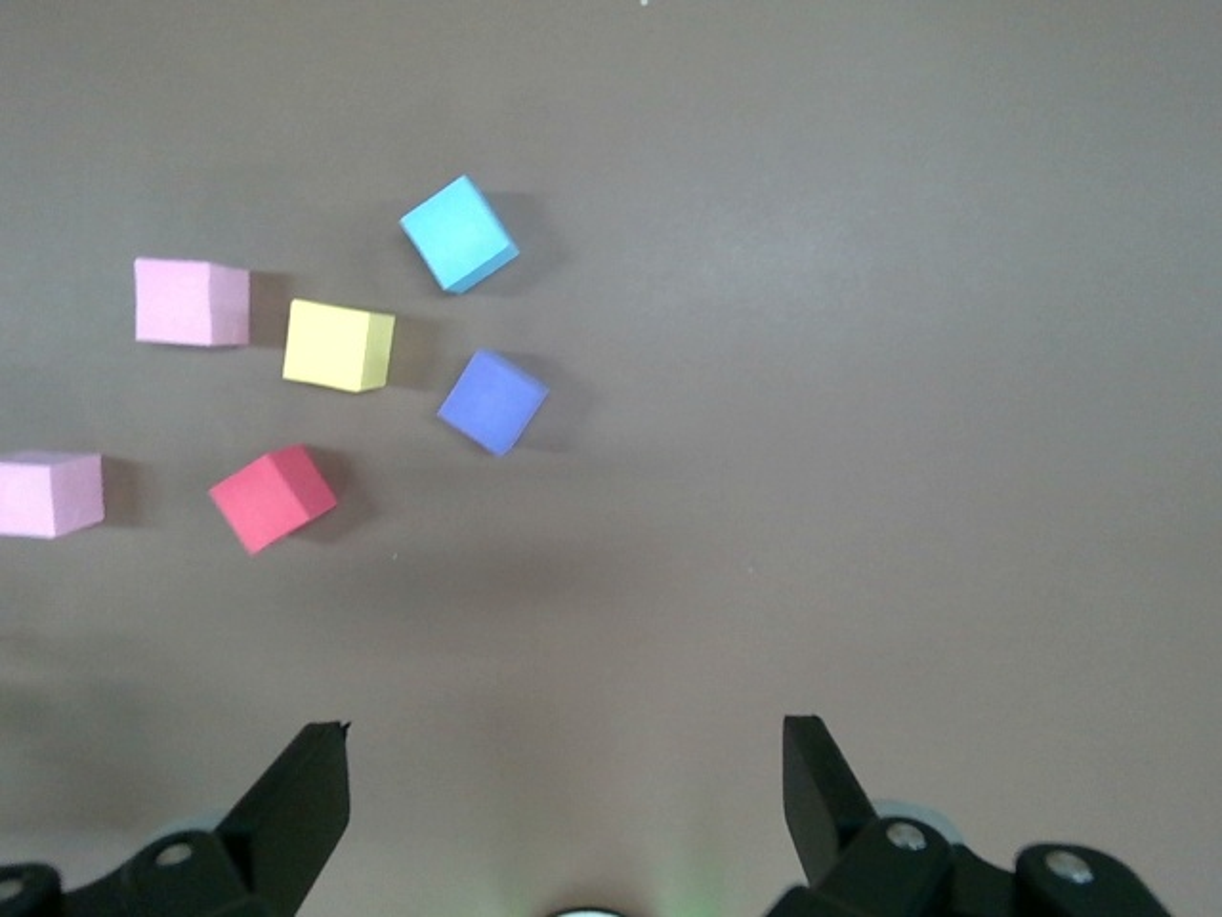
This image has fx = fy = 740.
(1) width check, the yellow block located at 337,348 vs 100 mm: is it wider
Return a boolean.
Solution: false
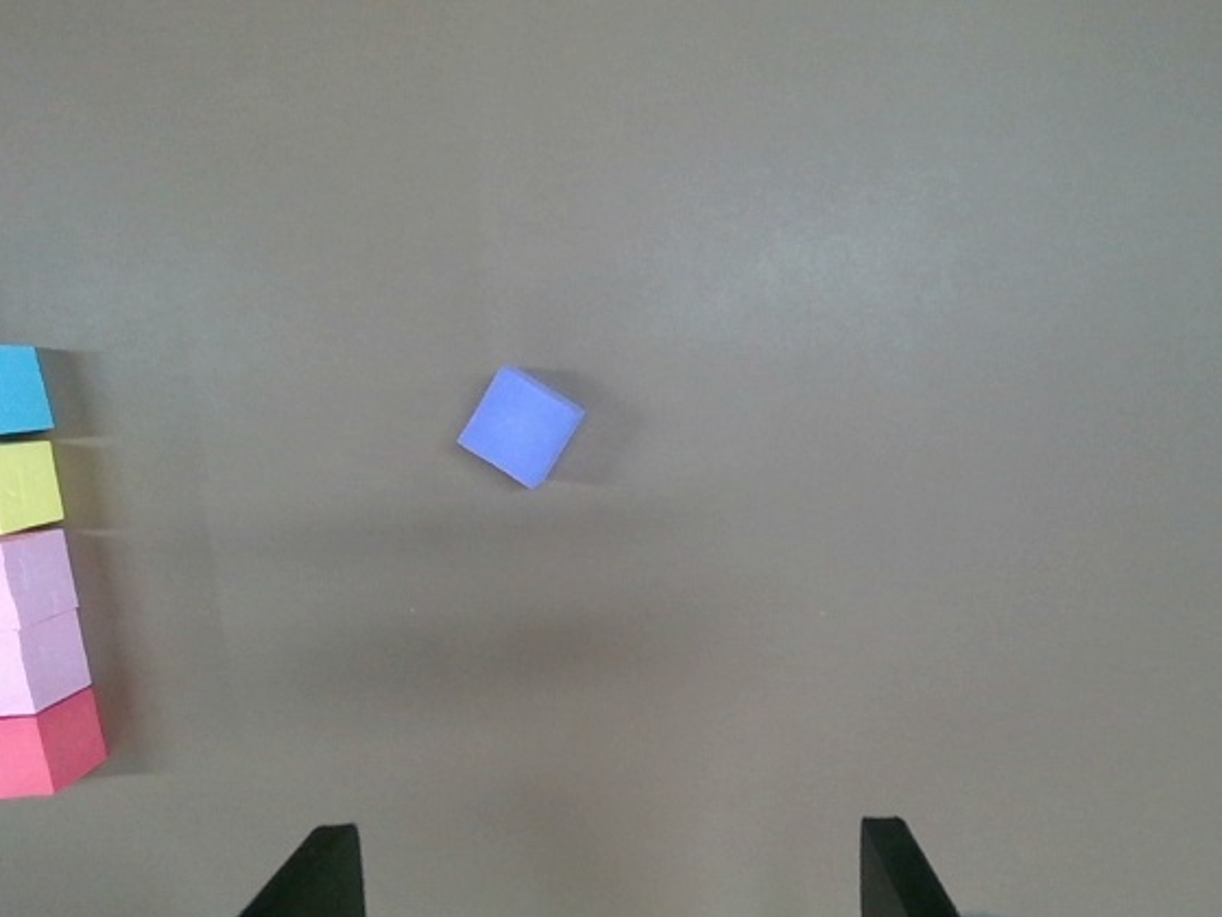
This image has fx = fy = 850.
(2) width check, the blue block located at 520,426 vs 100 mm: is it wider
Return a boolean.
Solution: false
